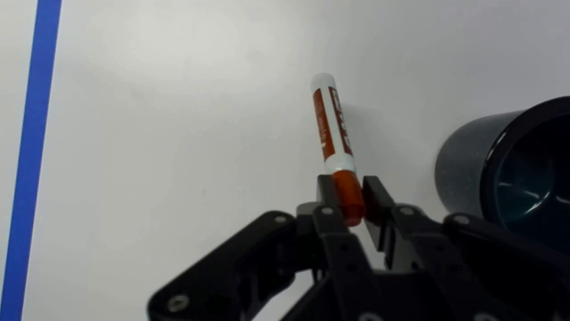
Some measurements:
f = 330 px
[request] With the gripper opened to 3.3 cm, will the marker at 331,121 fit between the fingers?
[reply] Yes.
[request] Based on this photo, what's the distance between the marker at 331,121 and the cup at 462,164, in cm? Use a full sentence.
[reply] Between the marker at 331,121 and the cup at 462,164, the distance is 9.6 cm.
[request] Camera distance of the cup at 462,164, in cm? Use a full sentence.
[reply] Relative to the camera, the cup at 462,164 sits at a depth of 21.8 cm.
